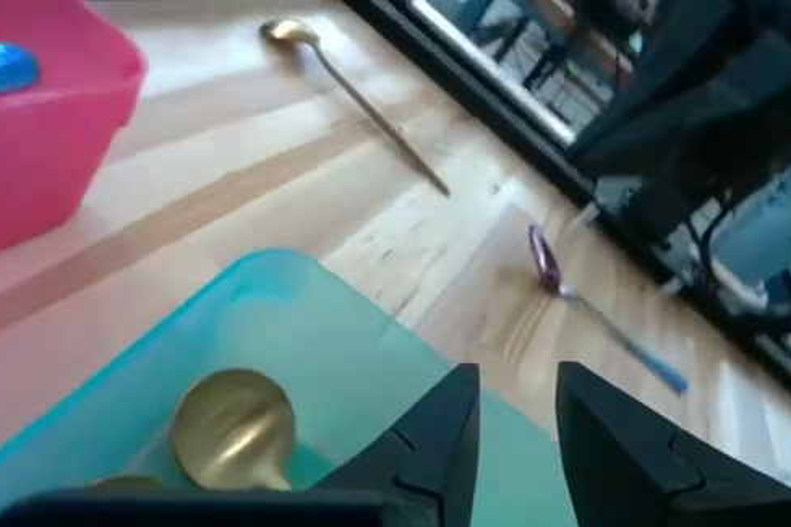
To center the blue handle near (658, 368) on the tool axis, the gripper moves 12.7 centimeters to the right and 13.2 centimeters down.
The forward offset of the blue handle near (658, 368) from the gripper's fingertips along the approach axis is 26.0 centimeters.
